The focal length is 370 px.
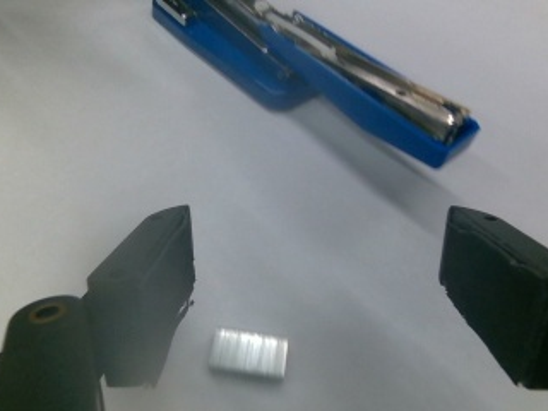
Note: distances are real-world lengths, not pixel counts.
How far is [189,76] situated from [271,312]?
143mm

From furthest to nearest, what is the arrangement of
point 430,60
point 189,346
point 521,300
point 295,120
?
1. point 430,60
2. point 295,120
3. point 189,346
4. point 521,300

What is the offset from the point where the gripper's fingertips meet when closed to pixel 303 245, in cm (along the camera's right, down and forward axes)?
(0.0, 1.0, 3.7)

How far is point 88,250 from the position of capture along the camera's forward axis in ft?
0.48

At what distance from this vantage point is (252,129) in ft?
0.61

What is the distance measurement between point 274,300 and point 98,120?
0.13m

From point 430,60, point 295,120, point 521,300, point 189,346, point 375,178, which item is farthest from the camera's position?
point 430,60

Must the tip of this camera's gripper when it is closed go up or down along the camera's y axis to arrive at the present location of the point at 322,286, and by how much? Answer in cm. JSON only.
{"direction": "down", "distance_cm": 2.4}

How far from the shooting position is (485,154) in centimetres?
18.1

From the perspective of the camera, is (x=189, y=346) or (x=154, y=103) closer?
(x=189, y=346)

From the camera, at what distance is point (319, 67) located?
6.58 inches

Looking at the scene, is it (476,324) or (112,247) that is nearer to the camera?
(476,324)

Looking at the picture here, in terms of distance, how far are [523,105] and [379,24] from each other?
0.342 ft

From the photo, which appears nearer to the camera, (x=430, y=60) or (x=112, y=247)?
(x=112, y=247)

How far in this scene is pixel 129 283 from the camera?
64 millimetres

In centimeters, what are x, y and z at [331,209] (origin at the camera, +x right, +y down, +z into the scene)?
(2.5, 0.2, 16.0)

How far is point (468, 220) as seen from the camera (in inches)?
3.29

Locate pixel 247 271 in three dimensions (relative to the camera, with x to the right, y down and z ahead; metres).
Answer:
(-0.010, 0.025, 0.142)

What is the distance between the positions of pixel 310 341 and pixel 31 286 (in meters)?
0.10

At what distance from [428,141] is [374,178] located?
37mm

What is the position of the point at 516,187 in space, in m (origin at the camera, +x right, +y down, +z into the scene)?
(0.113, -0.008, 0.169)

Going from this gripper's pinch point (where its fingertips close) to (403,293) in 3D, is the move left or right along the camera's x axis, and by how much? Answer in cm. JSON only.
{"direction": "right", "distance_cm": 3.7}

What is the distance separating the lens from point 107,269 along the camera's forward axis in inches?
2.67

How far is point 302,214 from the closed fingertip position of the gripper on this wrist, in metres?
0.05

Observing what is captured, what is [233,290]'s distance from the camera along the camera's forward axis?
0.14 meters

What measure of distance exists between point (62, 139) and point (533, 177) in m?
0.23

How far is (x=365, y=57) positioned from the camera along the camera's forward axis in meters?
0.17
